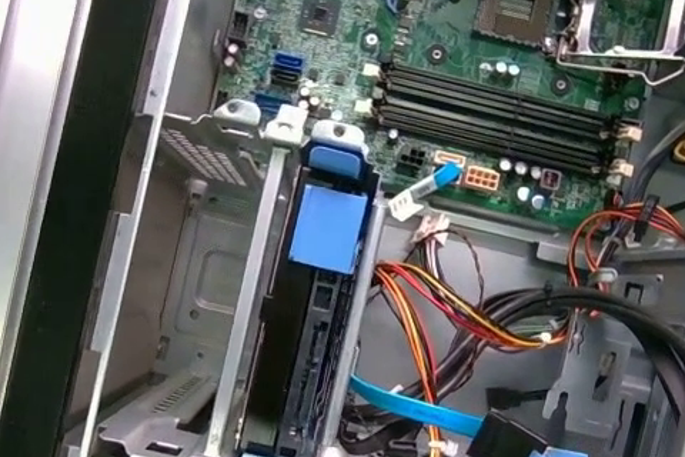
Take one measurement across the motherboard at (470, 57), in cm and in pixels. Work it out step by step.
Actual size ≈ 24.2 cm
Edge pixels: (234, 18), (646, 87)
Apparent size = √((646 - 234)² + (87 - 18)²) = 418 px
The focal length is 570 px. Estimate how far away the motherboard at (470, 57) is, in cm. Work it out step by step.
Distance from the camera = focal length × actual size / apparent size = 570 × 24.2 / 418 = 33.0 cm
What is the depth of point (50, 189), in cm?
17.1
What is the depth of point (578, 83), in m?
0.328
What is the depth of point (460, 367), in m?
0.281
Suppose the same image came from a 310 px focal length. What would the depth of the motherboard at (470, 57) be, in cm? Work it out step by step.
Distance from the camera = focal length × actual size / apparent size = 310 × 24.2 / 418 = 17.9 cm
